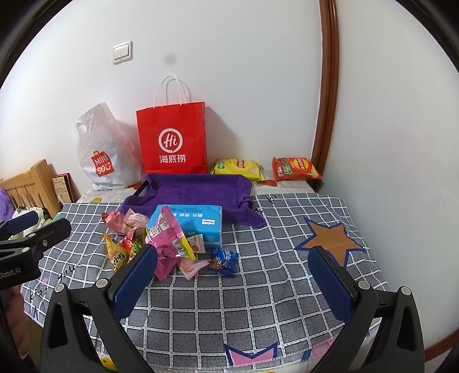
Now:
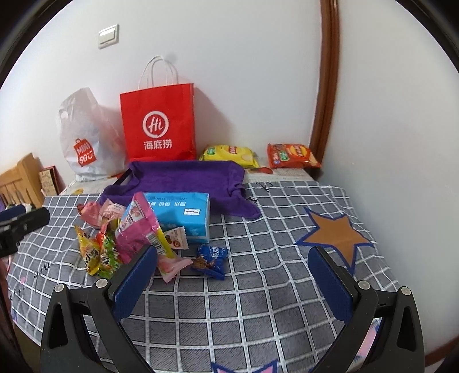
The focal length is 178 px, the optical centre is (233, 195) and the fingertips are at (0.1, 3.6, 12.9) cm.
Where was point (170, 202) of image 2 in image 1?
[189, 213]
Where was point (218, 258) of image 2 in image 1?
[230, 260]
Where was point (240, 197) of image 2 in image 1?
[248, 209]
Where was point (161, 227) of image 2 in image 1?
[184, 234]
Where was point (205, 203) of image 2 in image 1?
[219, 215]
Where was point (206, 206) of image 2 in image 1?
[220, 217]
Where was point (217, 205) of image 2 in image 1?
[228, 215]
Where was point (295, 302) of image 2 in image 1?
[292, 295]
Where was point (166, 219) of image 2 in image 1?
[186, 228]
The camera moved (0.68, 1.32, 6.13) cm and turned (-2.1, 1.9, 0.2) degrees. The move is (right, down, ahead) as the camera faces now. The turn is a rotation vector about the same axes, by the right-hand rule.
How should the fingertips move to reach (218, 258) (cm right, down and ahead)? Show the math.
In image 1: (230, 260)
Lens distortion: small
Without the rotation = (230, 260) rotated by (2.1, -1.9, -0.2) degrees = (224, 253)
Disparity in x = 224 − 218 = 6 px, too small to triangulate
Depth by eye ≈ 26.7 cm
Right of the camera ≈ -2.4 cm
Down from the camera ≈ 9.9 cm
From the fingertips = (right, down, depth) − fingertips = (-2.4, 9.9, 26.7) − (0.1, 3.6, 12.9) = (-2.5, 6.3, 13.8) cm
Is that point where the fingertips would close? no
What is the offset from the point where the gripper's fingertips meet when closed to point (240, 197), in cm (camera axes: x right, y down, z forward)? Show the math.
In image 1: (248, 209)
Lens distortion: small
Without the rotation = (248, 209) rotated by (2.1, -1.9, -0.2) degrees = (242, 202)
Disparity in y = 202 − 197 = 5 px, too small to triangulate
Depth by eye ≈ 36.7 cm
Right of the camera ≈ 1.6 cm
Down from the camera ≈ 0.4 cm
From the fingertips = (right, down, depth) − fingertips = (1.6, 0.4, 36.7) − (0.1, 3.6, 12.9) = (1.5, -3.2, 23.8) cm
Is that point where the fingertips would close? no
